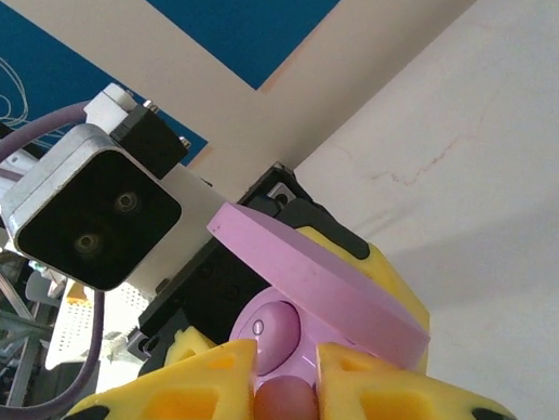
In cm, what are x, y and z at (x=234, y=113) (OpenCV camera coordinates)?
(-7.6, -16.3, 71.2)

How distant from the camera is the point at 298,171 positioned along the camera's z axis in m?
0.727

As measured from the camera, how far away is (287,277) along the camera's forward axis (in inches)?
3.45

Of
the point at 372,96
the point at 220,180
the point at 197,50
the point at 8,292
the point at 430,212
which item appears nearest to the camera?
the point at 430,212

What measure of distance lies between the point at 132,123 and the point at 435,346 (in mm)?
373

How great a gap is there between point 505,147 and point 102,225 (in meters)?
0.442

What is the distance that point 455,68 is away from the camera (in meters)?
0.568

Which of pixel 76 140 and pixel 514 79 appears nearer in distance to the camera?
pixel 76 140

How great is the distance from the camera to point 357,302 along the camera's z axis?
0.083 m

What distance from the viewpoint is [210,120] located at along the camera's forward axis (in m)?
0.713

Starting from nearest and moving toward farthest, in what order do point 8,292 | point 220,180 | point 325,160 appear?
1. point 325,160
2. point 220,180
3. point 8,292

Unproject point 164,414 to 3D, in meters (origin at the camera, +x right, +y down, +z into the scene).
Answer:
(-0.019, 0.034, 0.070)

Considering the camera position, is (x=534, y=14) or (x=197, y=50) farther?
(x=197, y=50)

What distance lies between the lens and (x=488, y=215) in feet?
1.429

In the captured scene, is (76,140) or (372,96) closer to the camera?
(76,140)

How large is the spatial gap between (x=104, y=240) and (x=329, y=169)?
1.771 feet

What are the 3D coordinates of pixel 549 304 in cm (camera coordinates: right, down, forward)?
(23.0, 8.0, 35.6)

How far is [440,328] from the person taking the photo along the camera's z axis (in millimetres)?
417

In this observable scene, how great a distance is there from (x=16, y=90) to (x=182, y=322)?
24.97 inches

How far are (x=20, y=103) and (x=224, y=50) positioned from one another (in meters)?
0.320

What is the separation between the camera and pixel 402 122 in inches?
23.42

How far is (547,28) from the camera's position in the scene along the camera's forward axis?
48.9cm

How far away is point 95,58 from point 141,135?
555 millimetres
